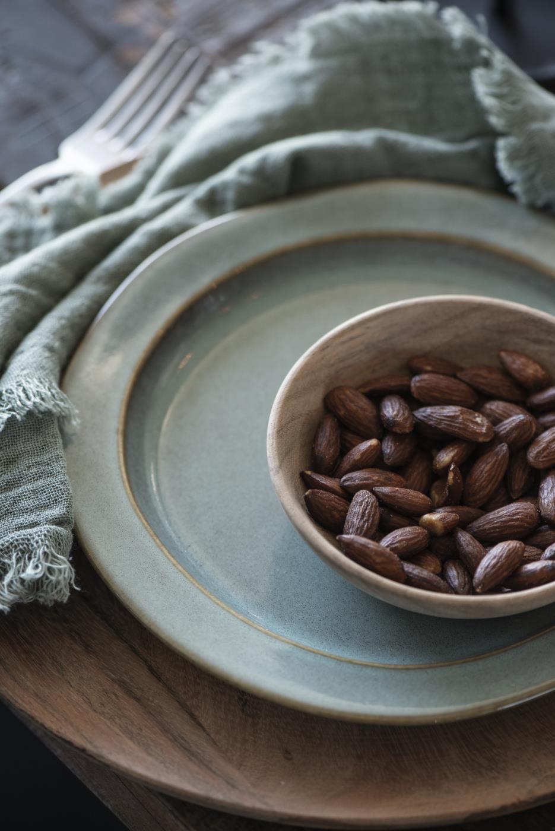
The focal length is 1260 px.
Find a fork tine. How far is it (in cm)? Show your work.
Pixel: (129, 84)
Endpoints: (82, 134), (174, 34)
Apparent size = √((174 - 82)² + (134 - 34)²) = 136 px
True size ≈ 4.8 cm
Distance from the camera = focal length × true size / apparent size = 1260 × 4.8 / 136 = 44.5 cm
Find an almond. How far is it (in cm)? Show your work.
Pixel: (456, 422)
Endpoints: (414, 411), (492, 432)
Apparent size = √((492 - 414)² + (432 - 411)²) = 81 px
True size ≈ 2.1 cm
Distance from the camera = focal length × true size / apparent size = 1260 × 2.1 / 81 = 32.7 cm
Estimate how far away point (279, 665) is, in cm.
30.3
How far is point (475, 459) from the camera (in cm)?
33.0
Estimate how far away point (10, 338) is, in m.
0.355
